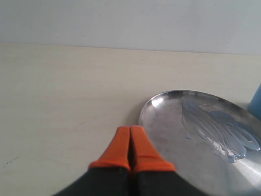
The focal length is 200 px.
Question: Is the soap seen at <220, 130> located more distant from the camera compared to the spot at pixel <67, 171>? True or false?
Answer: true

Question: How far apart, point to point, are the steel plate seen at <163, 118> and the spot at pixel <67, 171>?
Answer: I get 20.1 centimetres.

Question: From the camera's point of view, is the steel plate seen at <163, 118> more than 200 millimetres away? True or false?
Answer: true

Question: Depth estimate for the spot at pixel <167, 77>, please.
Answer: The spot at pixel <167, 77> sits about 54.7 centimetres away.

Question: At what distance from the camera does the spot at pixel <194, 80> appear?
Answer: The camera is 54.6 centimetres from the spot at pixel <194, 80>.

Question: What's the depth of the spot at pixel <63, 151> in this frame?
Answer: Roughly 31.7 centimetres.

